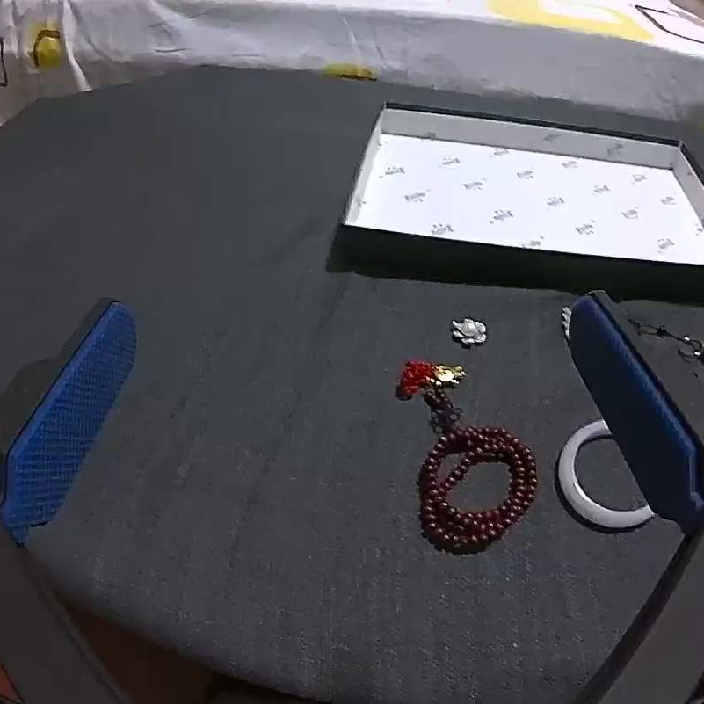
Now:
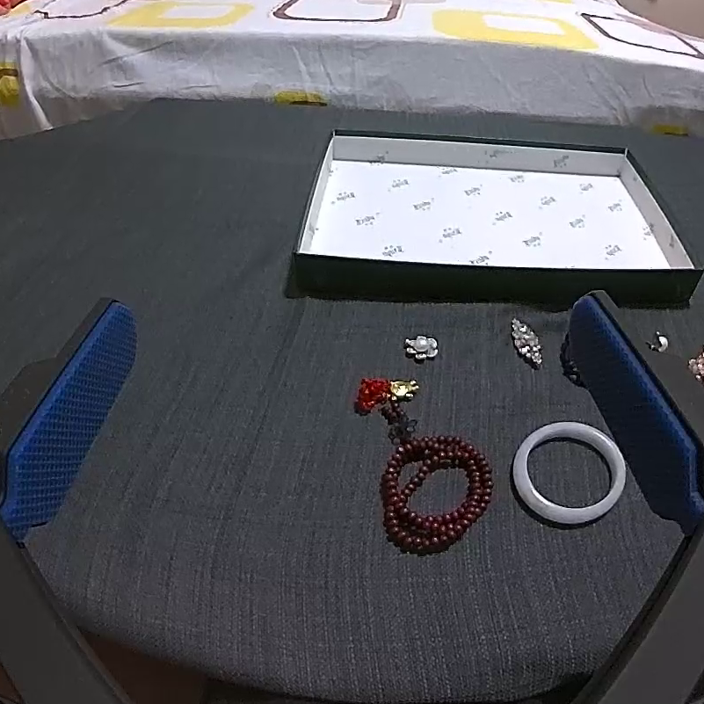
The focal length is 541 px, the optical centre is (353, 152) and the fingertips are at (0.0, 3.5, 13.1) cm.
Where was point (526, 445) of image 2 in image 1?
[573, 441]
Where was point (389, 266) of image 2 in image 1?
[439, 244]
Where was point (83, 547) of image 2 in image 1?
[96, 525]
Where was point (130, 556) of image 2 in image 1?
[145, 538]
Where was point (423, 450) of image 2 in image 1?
[466, 441]
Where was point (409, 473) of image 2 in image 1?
[450, 464]
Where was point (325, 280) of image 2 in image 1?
[372, 255]
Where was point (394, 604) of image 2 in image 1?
[425, 605]
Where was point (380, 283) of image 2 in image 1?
[428, 261]
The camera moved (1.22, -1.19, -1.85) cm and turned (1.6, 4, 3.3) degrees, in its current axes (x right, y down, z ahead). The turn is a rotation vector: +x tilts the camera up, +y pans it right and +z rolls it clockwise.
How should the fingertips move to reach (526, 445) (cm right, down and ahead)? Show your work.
Same point in image 1: (573, 441)
Lens distortion: too large to triangulate
Depth ≈ 26.9 cm
Right of the camera ≈ 10.0 cm
Down from the camera ≈ 17.0 cm
From the fingertips = (right, down, depth) - fingertips = (10.0, 17.0, 26.9) - (0.0, 3.5, 13.1) = (10.0, 13.5, 13.8) cm
Between the fingers? no
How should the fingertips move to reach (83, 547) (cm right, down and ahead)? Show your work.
Same point in image 1: (96, 525)
Lens distortion: too large to triangulate
Depth ≈ 20.1 cm
Right of the camera ≈ -14.3 cm
Down from the camera ≈ 20.9 cm
From the fingertips = (right, down, depth) - fingertips = (-14.3, 20.9, 20.1) - (0.0, 3.5, 13.1) = (-14.3, 17.4, 7.0) cm
Between the fingers? no
